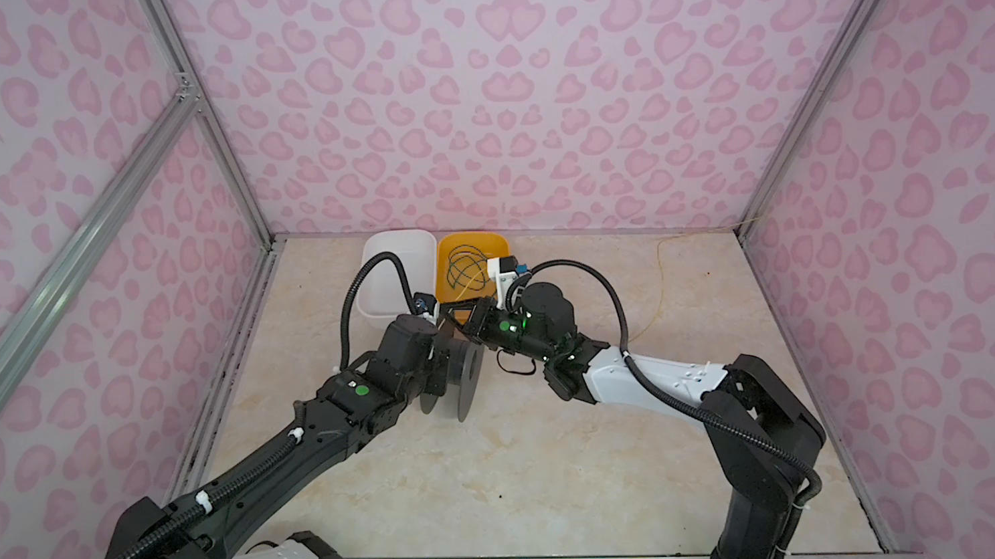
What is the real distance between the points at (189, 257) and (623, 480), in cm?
90.8
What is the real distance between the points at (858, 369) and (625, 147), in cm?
61.0
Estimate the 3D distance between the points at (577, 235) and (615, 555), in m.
0.704
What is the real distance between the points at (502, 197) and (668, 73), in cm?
43.2
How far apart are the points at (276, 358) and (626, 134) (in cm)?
86.6
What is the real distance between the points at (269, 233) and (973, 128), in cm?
133.3
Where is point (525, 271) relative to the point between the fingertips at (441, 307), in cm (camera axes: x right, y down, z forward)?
13.5, -5.9, -2.7
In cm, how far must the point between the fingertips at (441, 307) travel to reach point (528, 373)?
17.6
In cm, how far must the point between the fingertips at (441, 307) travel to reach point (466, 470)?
29.5
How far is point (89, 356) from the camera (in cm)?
73.9
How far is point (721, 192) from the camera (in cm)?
118.3
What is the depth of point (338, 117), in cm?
102.3
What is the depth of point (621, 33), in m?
0.905
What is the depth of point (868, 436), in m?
0.892
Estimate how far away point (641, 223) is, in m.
1.255
